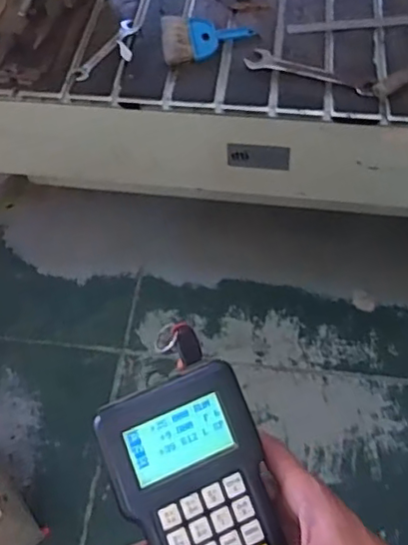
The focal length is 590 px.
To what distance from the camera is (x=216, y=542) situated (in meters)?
0.437

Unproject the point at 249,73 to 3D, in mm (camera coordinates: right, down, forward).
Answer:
(88, -382, 1092)

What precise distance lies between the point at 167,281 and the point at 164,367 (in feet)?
0.805

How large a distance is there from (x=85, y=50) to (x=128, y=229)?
0.674 m

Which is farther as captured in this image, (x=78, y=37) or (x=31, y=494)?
(x=31, y=494)

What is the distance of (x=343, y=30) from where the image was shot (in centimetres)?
113.7

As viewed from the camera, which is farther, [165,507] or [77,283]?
[77,283]

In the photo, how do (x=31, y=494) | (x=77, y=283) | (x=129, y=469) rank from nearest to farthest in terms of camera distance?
(x=129, y=469), (x=31, y=494), (x=77, y=283)

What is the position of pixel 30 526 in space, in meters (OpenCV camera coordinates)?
(-0.388, 0.552, 1.428)

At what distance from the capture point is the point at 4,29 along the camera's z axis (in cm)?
104.4

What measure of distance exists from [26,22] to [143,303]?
2.860 feet

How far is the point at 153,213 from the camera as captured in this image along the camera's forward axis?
5.815ft

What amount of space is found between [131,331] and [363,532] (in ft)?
4.240

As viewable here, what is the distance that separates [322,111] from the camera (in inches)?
41.14

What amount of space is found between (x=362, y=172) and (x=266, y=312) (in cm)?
62.1

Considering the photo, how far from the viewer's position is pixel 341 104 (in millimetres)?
1038

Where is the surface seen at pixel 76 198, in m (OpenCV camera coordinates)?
(-0.398, -0.235, 1.827)

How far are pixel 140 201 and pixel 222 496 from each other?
1409 mm

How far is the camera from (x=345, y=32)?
113.5 cm

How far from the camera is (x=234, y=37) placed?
113.0 cm

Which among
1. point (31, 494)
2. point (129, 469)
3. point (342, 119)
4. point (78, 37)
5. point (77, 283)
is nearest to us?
point (129, 469)

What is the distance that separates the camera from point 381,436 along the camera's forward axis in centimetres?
151.4
